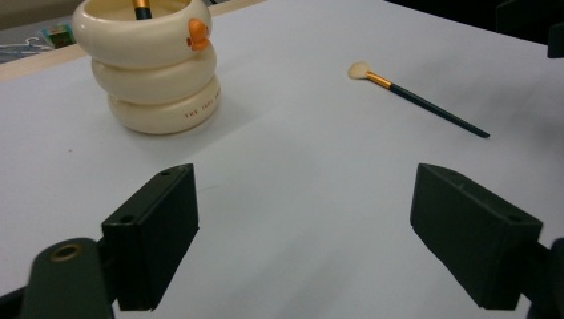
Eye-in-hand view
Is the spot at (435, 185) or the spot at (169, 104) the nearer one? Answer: The spot at (435, 185)
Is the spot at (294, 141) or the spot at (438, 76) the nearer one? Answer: The spot at (294, 141)
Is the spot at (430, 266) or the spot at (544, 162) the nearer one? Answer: The spot at (430, 266)
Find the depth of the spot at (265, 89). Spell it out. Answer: Three hundred twenty-five millimetres
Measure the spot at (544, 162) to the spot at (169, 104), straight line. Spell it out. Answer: Three hundred thirty-seven millimetres
